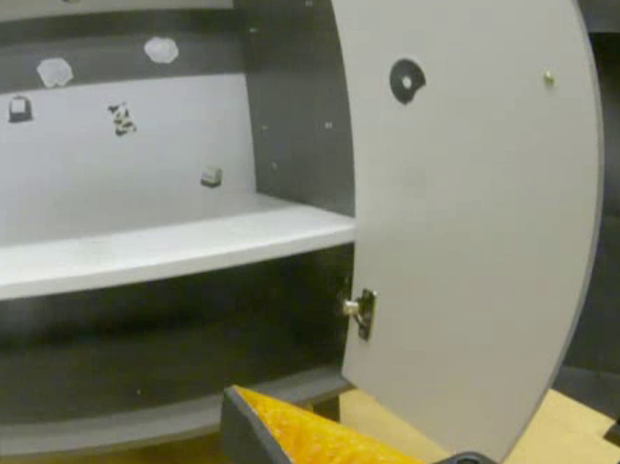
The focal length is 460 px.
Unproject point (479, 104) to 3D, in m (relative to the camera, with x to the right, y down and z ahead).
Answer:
(0.133, -0.097, 0.302)

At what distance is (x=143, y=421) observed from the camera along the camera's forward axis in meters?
0.38

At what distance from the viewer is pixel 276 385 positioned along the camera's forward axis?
1.520ft

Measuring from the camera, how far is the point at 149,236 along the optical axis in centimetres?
45.4

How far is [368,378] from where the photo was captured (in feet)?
1.46

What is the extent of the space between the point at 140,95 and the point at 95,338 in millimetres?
394

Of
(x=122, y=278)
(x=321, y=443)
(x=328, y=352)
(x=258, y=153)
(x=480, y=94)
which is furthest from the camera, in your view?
(x=258, y=153)

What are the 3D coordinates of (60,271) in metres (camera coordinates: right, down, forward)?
(-0.204, 0.041, 0.328)

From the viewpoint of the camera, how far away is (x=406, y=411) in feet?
1.30

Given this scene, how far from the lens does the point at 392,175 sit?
0.40 m

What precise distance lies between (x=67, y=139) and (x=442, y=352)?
0.54 m

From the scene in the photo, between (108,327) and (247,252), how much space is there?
29.5 centimetres

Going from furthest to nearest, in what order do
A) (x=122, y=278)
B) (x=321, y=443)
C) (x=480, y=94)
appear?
(x=122, y=278), (x=480, y=94), (x=321, y=443)

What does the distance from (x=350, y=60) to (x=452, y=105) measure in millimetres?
139

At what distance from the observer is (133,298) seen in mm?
585

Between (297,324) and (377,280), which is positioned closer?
(377,280)

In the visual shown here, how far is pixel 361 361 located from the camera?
1.493 ft

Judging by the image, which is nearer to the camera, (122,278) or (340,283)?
(122,278)

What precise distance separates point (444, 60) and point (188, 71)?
41.7cm

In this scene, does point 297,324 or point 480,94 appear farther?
point 297,324

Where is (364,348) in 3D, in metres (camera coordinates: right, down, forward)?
(0.064, 0.133, 0.453)

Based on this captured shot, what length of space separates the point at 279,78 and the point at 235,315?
0.37 m

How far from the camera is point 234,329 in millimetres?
582
